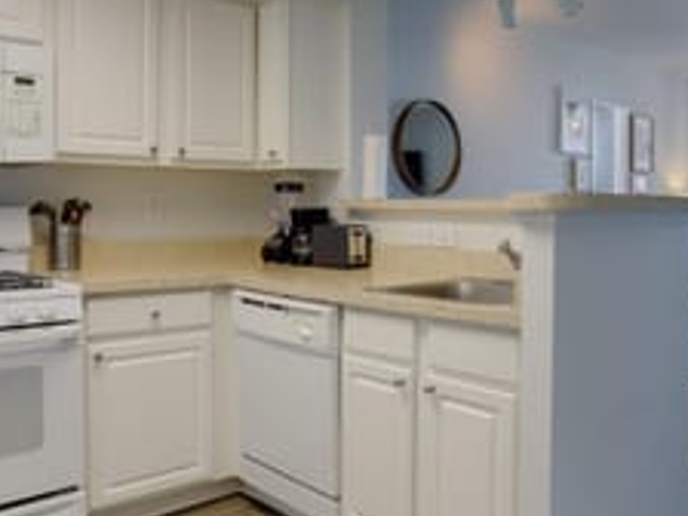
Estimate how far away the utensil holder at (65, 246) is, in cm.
288.1
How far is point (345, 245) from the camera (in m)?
3.145
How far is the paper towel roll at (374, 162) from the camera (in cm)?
345.3
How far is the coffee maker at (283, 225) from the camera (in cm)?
344.9
